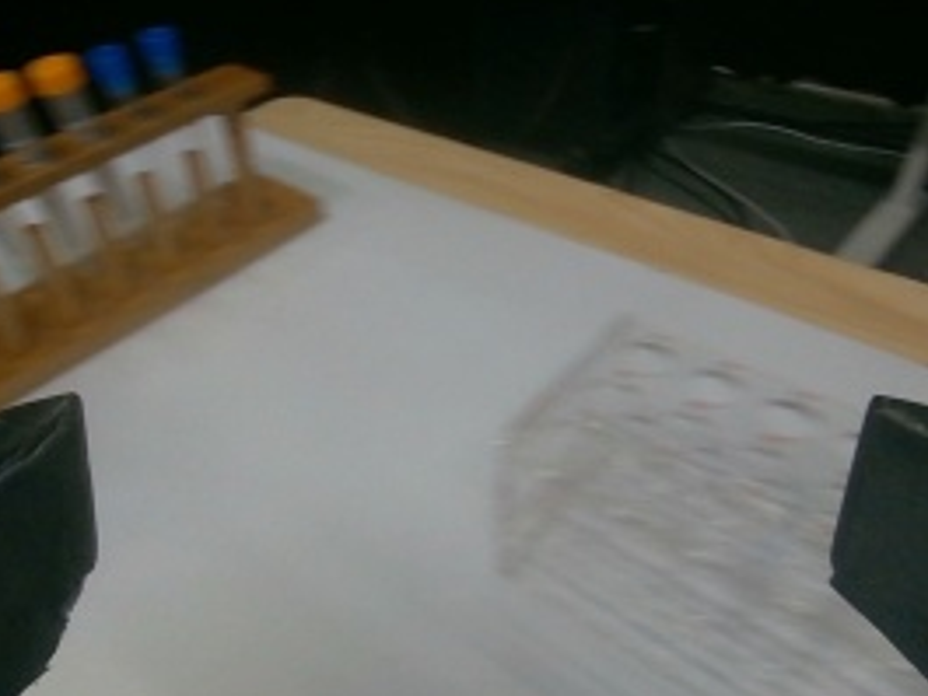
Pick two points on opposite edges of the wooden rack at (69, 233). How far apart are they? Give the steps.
Physical span ≈ 9.1 cm
Opposite edges: (40, 165), (115, 339)
Span in the image = sqrt((115 - 40)^2 + (339 - 165)^2) = 189 px
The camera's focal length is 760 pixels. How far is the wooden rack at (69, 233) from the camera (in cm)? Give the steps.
Depth = focal length * physical span / span in the image = 760 * 9.1 / 189 = 36.6 cm
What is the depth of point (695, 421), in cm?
23.6
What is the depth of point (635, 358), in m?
0.259
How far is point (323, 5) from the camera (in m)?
1.539
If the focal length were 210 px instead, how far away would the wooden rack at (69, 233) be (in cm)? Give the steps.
Depth = focal length * physical span / span in the image = 210 * 9.1 / 189 = 10.1 cm
